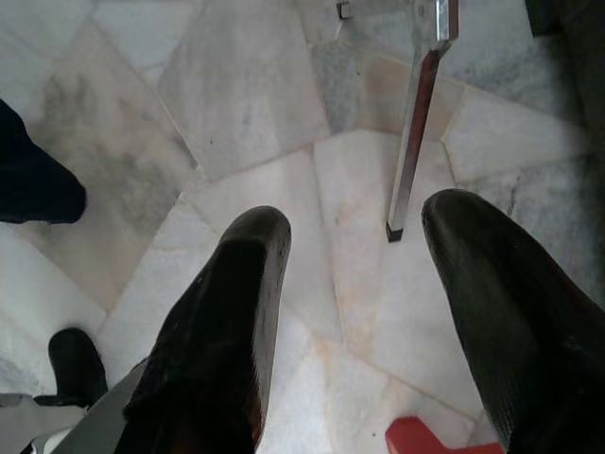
What's the spatial distance between the surface at (83, 255) and the rack leg @ (416, 124)? Round it. Spell it out.
Answer: fifty-five centimetres
How far back from the lens is the surface at (241, 93)? Round it. Spell it out.
Answer: sixty-six centimetres
Check whether the distance from the camera to the surface at (223, 75) is below 29 centimetres. True or false?
Answer: false
Of the surface at (250, 197) and the rack leg @ (416, 124), which is a longer way from the camera?
Answer: the surface at (250, 197)
What's the depth to the surface at (41, 54)? Round it. Spell it out.
Answer: sixty-five centimetres
Taking depth into account, what's the distance between the surface at (250, 197) and the surface at (309, 29)? Round it. Spell it out.
Answer: thirty-one centimetres
depth of the surface at (146, 209)
Round it. Spell it out.
Answer: sixty-four centimetres
